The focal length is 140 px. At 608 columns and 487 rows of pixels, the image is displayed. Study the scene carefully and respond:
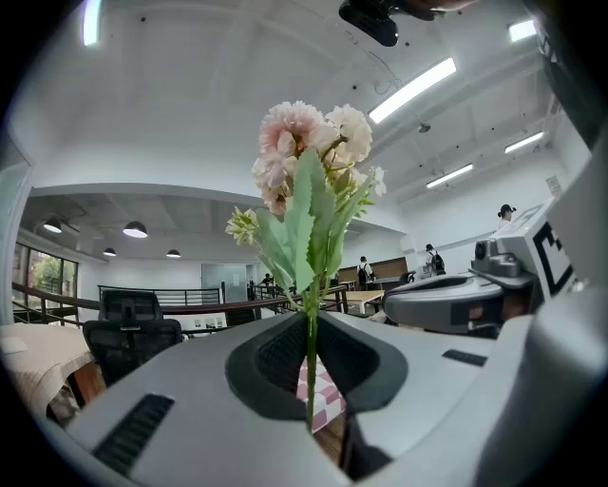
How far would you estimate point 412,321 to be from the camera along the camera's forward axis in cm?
9.4

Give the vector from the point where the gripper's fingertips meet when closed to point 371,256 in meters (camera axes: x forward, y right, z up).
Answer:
(5.192, 2.563, -0.494)

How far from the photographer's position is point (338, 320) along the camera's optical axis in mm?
93

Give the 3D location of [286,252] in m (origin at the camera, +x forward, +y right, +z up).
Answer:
(0.108, -0.015, -0.008)

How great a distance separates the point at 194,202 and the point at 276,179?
15.471 ft

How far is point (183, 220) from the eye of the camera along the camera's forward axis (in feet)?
13.38

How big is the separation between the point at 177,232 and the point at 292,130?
688.4 cm

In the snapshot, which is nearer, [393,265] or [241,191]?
[241,191]

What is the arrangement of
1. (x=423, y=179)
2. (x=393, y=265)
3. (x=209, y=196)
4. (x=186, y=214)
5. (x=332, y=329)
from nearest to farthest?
(x=332, y=329) → (x=209, y=196) → (x=423, y=179) → (x=186, y=214) → (x=393, y=265)

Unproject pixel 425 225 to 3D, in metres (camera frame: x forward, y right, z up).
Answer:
(3.832, 3.826, 0.528)

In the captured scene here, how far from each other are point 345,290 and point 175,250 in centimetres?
546.5

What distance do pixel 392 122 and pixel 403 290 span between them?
121.93 inches

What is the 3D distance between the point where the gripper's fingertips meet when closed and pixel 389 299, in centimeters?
6.8

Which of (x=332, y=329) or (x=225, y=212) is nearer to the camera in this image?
(x=332, y=329)

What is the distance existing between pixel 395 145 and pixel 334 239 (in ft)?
11.36

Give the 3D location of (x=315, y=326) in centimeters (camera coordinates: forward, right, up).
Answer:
(10.1, 0.8, -6.5)

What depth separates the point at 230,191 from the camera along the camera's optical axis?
1.43 metres

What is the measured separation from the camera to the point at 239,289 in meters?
6.45

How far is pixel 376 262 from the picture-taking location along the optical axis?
5.15 metres

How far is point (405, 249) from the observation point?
4291mm

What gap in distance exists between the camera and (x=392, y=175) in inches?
127.49

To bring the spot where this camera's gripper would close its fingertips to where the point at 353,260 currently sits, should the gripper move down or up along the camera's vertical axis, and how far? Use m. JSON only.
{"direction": "down", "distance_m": 0.699}

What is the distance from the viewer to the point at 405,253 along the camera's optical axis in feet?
14.29

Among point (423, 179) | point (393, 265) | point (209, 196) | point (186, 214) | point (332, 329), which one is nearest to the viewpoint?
point (332, 329)

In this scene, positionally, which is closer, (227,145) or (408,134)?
(227,145)

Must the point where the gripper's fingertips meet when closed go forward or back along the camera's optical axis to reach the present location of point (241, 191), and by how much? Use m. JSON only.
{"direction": "forward", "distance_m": 1.402}

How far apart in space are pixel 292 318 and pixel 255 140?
245.6 cm
